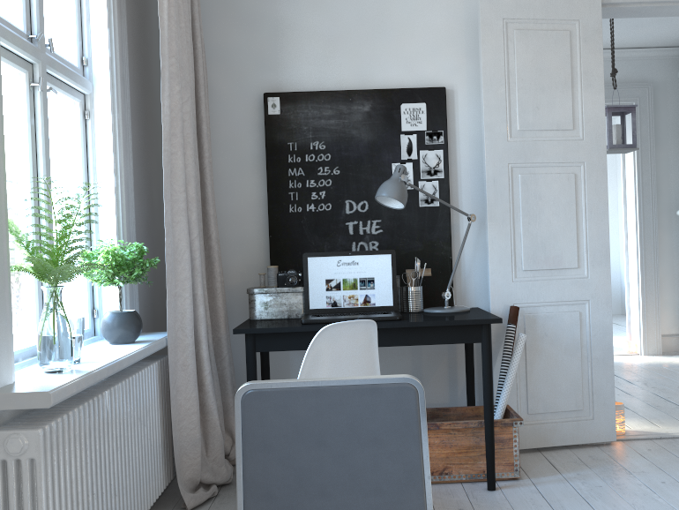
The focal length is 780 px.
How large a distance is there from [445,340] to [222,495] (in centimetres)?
122

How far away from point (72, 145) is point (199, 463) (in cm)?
144

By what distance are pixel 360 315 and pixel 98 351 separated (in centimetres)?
120

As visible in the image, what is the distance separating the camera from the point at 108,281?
9.82ft

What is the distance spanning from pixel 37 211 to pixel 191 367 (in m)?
0.99

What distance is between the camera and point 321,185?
4.07 m

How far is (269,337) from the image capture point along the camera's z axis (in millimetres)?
3417

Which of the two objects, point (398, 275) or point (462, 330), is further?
point (398, 275)

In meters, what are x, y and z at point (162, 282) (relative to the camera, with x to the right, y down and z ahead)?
(-0.89, 0.14, 4.00)

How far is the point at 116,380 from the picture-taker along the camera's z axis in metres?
2.78

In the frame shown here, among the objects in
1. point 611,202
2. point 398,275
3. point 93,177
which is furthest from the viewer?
point 611,202

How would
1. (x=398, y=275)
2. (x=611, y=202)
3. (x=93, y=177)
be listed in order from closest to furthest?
(x=93, y=177), (x=398, y=275), (x=611, y=202)

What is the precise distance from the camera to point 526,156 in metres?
3.97

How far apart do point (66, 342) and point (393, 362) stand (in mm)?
2130

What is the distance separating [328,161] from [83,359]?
1.85m

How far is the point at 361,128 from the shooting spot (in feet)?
13.4

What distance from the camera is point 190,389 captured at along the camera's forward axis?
3.36 metres

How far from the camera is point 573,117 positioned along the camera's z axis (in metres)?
4.02

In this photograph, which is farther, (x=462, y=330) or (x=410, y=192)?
(x=410, y=192)

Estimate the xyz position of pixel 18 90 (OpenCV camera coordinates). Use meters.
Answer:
(-1.06, -0.55, 2.65)

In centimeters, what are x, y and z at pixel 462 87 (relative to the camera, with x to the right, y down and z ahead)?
(65, -88, 412)

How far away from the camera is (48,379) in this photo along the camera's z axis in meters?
2.20
